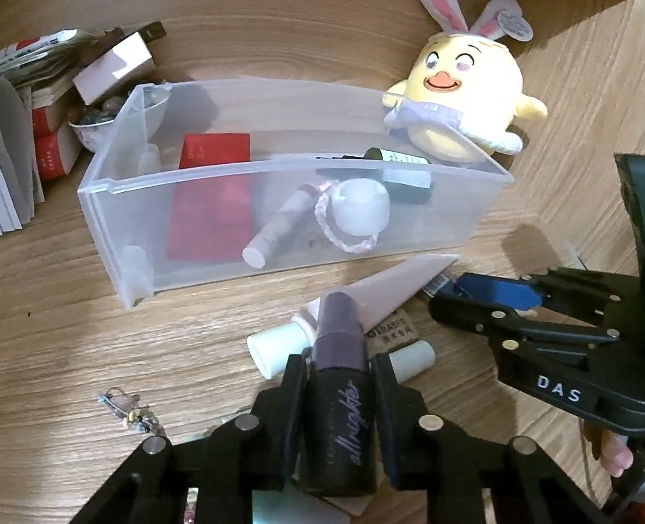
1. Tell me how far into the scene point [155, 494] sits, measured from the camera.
0.05 m
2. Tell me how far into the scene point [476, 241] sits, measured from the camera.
0.26 m
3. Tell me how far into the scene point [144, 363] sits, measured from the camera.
0.13 m
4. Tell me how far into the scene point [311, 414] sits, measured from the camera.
0.10 m
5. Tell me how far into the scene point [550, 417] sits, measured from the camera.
0.14 m
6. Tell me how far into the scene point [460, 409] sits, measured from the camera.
0.14 m
